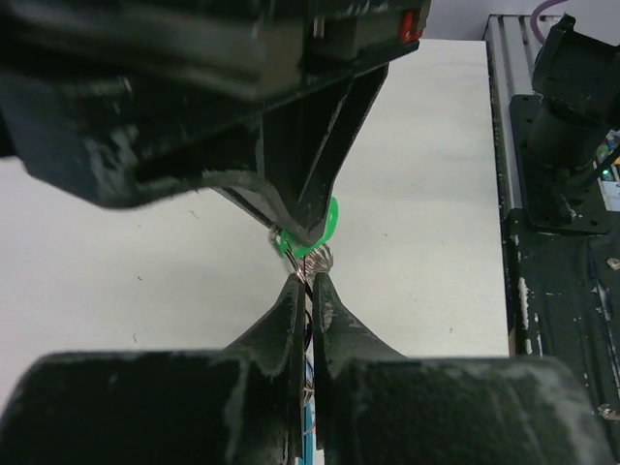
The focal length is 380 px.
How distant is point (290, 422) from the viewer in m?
0.056

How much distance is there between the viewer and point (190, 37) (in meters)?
0.039

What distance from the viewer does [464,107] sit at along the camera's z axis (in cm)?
46.3

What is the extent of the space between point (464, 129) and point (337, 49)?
40.9 cm

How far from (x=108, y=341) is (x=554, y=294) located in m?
0.380

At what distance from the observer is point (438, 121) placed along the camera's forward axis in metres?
0.450

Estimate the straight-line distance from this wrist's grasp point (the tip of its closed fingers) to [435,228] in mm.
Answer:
245

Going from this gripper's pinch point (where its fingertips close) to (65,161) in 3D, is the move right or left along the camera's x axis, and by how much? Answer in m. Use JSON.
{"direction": "left", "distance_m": 0.030}

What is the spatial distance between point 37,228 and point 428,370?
0.488m

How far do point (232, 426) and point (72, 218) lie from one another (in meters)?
0.461

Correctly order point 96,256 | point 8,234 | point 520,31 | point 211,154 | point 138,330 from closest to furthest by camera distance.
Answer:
point 211,154
point 138,330
point 96,256
point 8,234
point 520,31

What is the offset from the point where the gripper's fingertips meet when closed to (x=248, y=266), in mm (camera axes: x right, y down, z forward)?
(-61, 14, 206)

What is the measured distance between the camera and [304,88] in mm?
77

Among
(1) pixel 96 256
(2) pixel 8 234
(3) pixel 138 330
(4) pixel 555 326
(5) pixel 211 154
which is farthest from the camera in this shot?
(2) pixel 8 234

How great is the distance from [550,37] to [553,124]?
83 millimetres

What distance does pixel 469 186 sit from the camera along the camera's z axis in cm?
38.9

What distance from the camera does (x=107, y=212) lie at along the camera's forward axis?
410 millimetres

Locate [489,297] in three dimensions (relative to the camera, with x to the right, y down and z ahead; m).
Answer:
(0.147, 0.056, 0.318)

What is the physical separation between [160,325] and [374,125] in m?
0.321

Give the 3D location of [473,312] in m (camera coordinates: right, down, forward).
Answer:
(0.130, 0.067, 0.312)

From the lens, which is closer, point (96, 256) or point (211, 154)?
point (211, 154)

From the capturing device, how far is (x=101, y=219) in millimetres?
405

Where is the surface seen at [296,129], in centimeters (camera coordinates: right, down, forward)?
(-0.6, -3.1, 11.5)

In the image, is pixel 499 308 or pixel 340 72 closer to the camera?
pixel 340 72

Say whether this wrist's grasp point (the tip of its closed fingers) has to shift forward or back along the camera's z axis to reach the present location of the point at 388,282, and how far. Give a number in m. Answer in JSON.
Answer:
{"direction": "forward", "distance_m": 0.185}

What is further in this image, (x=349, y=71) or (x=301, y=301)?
(x=301, y=301)

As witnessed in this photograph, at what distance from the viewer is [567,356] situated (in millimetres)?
283
